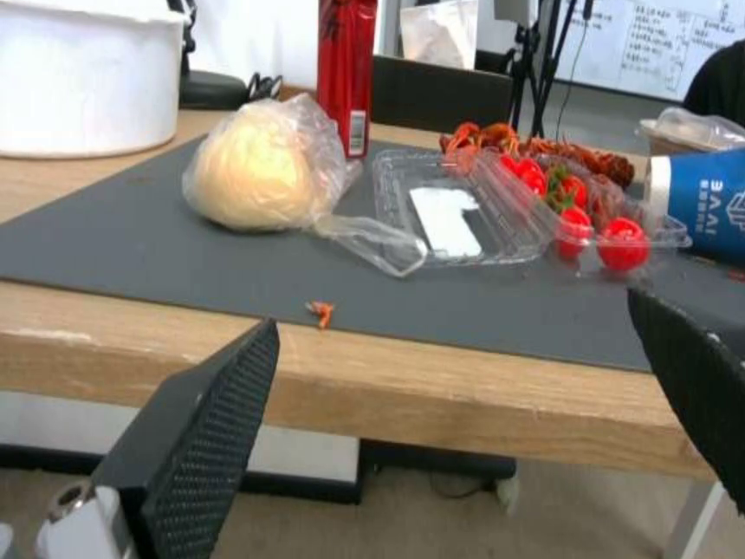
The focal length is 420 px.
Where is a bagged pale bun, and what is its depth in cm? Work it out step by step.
Position in the image: (249, 182)
Opposite edges: (200, 149), (315, 201)
Apparent size = √((315 − 200)² + (201 − 149)²) = 126 px
Physical size ≈ 7.7 cm
Distance from the camera = focal length × physical size / apparent size = 420 × 7.7 / 126 = 25.7 cm
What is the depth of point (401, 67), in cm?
64.2
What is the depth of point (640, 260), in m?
0.288
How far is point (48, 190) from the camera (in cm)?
29.7
